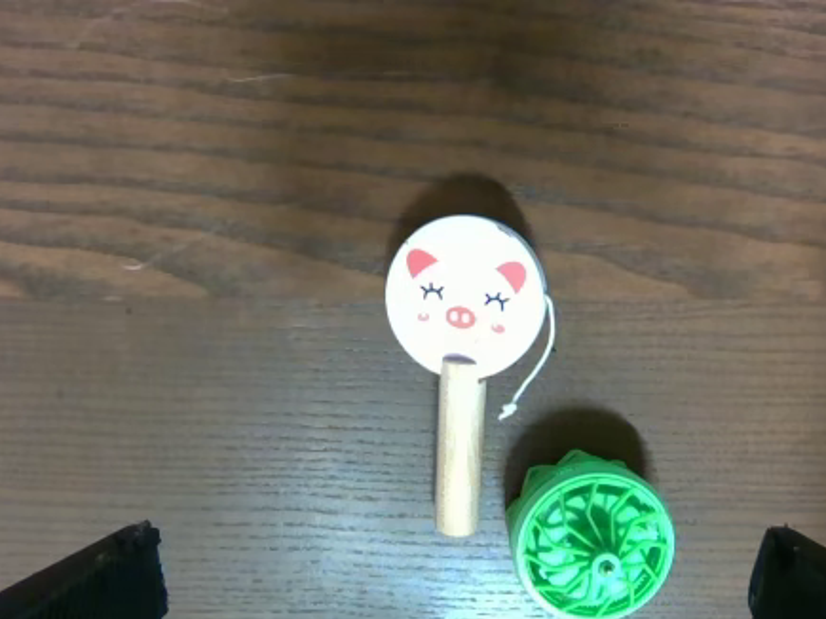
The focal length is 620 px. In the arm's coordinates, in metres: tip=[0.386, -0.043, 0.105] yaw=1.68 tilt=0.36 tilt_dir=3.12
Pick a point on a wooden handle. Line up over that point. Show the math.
Wooden handle: pixel (464, 388)
Going straight down, the gripper lands at: (429, 407)
Error right in the image ≈ 0.010 m
Error up in the image ≈ 0.010 m
Image right, in the arm's axes = (cos(yaw), sin(yaw)) = (cos(1.68), sin(1.68)) = (-0.109, 0.994)
Image up, in the arm's axes = (-sin(yaw), cos(yaw)) = (-0.994, -0.109)
Move = error right × image right + error up × image up = 0.010 × (-0.109, 0.994) + 0.010 × (-0.994, -0.109) = (-0.011, 0.009) m
Goal = tip + move = (0.386, -0.043) + (-0.011, 0.009) = (0.375, -0.034) m
Distance to move = √((-0.011)² + 0.009²) = 0.014 m
Lined up before moving (within 0.02 m)? 0.014 < 0.02, so yes
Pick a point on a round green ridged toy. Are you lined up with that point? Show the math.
Round green ridged toy: pixel (589, 523)
Going straight down, the gripper lands at: (429, 407)
Error right in the image ≈ 0.049 m
Error up in the image ≈ -0.032 m
Image right, in the arm's axes = (cos(yaw), sin(yaw)) = (cos(1.68), sin(1.68)) = (-0.109, 0.994)
Image up, in the arm's axes = (-sin(yaw), cos(yaw)) = (-0.994, -0.109)
Move = error right × image right + error up × image up = 0.049 × (-0.109, 0.994) + (-0.032) × (-0.994, -0.109) = (0.026, 0.052) m
Goal = tip + move = (0.386, -0.043) + (0.026, 0.052) = (0.412, 0.009) m
Distance to move = √(0.026² + 0.052²) = 0.058 m
Lined up (within 0.02 m)? 0.058 ≥ 0.02, so no
